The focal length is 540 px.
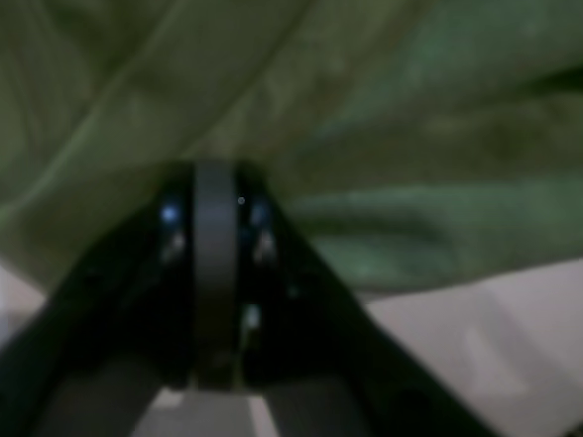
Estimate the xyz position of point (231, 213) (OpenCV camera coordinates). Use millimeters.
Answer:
(-11, -1, 97)

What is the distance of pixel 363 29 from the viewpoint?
0.394ft

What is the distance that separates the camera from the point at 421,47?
0.409 feet

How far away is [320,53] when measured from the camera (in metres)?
0.118

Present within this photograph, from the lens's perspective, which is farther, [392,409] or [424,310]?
[424,310]

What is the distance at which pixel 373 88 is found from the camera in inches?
4.82

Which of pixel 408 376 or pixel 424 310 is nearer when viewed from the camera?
pixel 408 376

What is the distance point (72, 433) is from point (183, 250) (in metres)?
0.037

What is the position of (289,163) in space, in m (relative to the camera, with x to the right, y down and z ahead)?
(-0.001, -0.012, 0.121)

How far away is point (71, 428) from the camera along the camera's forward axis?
6.7 centimetres

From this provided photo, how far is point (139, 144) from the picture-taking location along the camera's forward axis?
0.357ft

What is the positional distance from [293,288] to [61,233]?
2.13 inches

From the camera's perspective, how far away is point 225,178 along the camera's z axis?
0.105 m

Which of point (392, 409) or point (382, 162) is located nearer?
point (392, 409)

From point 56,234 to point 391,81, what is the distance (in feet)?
0.261

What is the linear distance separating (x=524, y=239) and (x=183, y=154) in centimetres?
8.3

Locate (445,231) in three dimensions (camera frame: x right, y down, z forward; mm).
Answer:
(35, 3, 133)

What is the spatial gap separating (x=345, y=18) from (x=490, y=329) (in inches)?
3.49

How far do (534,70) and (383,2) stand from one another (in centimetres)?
4.0

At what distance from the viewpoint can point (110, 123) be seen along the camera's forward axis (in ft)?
0.351

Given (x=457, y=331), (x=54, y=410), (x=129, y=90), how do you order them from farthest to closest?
(x=457, y=331)
(x=129, y=90)
(x=54, y=410)

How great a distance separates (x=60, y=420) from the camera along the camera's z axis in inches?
2.48

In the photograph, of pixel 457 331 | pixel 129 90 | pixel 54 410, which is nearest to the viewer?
pixel 54 410
